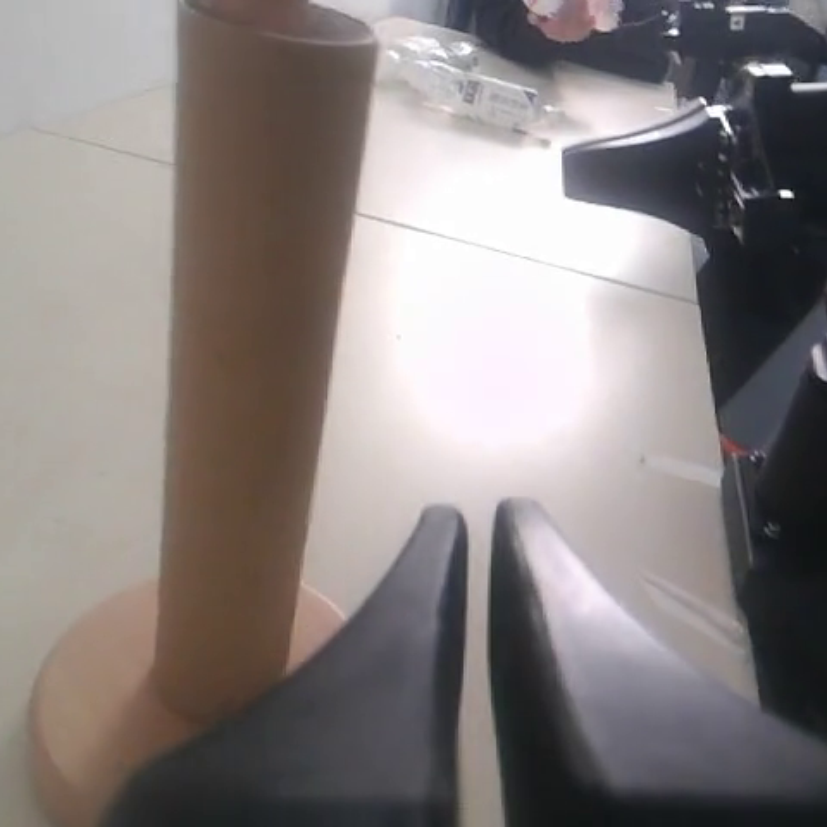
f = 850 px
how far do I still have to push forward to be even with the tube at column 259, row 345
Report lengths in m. Approx. 0.120 m.
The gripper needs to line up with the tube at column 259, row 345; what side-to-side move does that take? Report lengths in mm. Roughly 62 mm left.
